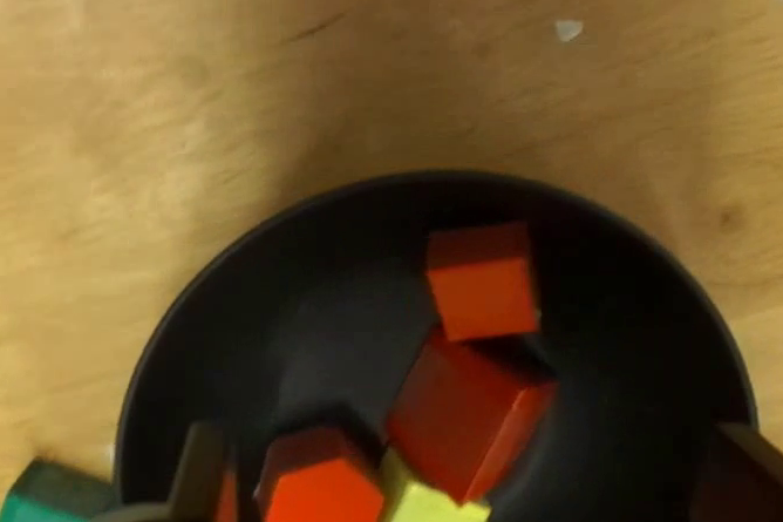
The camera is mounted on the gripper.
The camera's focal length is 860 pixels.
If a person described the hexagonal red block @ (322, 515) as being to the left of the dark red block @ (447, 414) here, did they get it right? Yes
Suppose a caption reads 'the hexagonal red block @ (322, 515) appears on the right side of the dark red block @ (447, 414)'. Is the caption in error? Yes
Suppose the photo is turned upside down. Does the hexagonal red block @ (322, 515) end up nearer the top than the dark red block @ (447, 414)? Yes
